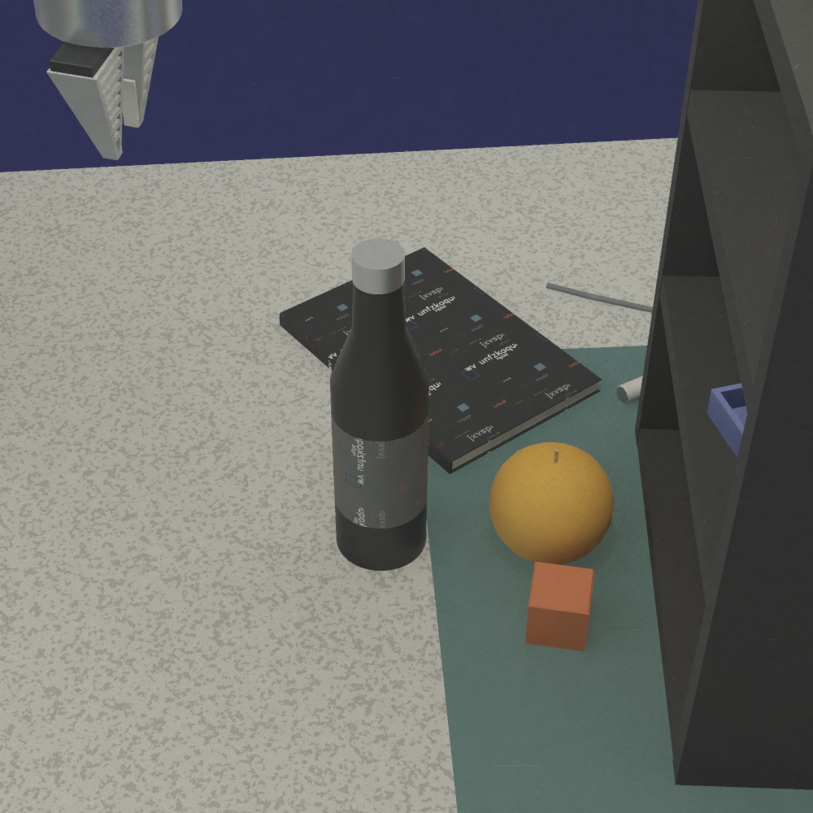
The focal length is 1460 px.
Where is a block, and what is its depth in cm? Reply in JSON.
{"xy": [559, 606], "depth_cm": 87.6}
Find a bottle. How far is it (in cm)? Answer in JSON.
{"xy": [380, 419], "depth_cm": 85.8}
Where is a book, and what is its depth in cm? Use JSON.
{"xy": [462, 358], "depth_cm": 108.8}
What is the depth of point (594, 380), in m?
1.071
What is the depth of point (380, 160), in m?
1.316
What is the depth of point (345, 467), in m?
0.896
